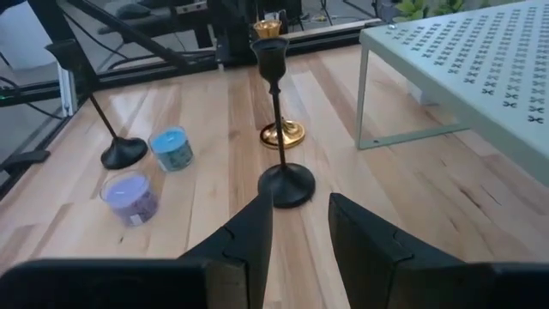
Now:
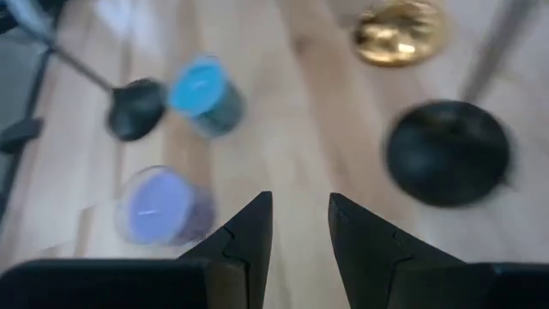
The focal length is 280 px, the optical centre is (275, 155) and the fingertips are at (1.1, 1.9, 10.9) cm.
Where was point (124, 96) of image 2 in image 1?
[118, 142]
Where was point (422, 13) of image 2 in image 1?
[294, 127]
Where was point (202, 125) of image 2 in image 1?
[164, 162]
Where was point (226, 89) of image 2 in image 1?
[185, 143]
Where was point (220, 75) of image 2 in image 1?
[184, 136]
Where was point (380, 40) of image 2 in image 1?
[272, 136]
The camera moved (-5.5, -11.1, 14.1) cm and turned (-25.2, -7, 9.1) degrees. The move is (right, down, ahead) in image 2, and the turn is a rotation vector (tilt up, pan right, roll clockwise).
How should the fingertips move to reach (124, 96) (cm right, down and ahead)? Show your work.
In image 1: (118, 142)
Lens distortion: small
Without the rotation = (118, 142) rotated by (25.2, 7, -9.1) degrees = (137, 38)
Parallax in y = 38 − 96 = -58 px
Pixels from centre = 38 − 155 = -117 px
Depth = (focal length × move down − pixels from centre × move ahead) ÷ parallax = (280 × (-11.1) − (-117) × 14.1) ÷ (-58) = (-3108 − (-1649.7)) ÷ (-58) = -1458.3 ÷ (-58) = 25.1 cm
Right of the camera = (x − centre x) × depth ÷ focal length = (124 − 275) × 25.1 ÷ 280 = -13.5 cm
Down from the camera = (y − centre y) × depth ÷ focal length = (96 − 155) × 25.1 ÷ 280 = -5.3 cm
From the fingertips = (right, down, depth) − fingertips = (-13.5, -5.3, 25.1) − (1.1, 1.9, 10.9) = (-14.6, -7.2, 14.2) cm
Is that point where the fingertips would close? no
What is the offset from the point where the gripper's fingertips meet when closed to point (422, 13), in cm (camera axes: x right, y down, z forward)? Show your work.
In image 1: (294, 127)
Lens distortion: small
Without the rotation = (294, 127) rotated by (25.2, 7, -9.1) degrees = (319, -20)
Parallax in x = 319 − 422 = -103 px
Pixels from centre = 319 − 275 = 44 px
Depth = (focal length × move right − pixels from centre × move ahead) ÷ parallax = (280 × (-5.5) − 44 × 14.1) ÷ (-103) = (-1540 − 620.4) ÷ (-103) = -2160.4 ÷ (-103) = 21.0 cm
Right of the camera ≈ 11.2 cm
Down from the camera ≈ -10.8 cm
From the fingertips = (right, down, depth) − fingertips = (11.2, -10.8, 21.0) − (1.1, 1.9, 10.9) = (10.1, -12.7, 10.1) cm
Is that point where the fingertips would close? no
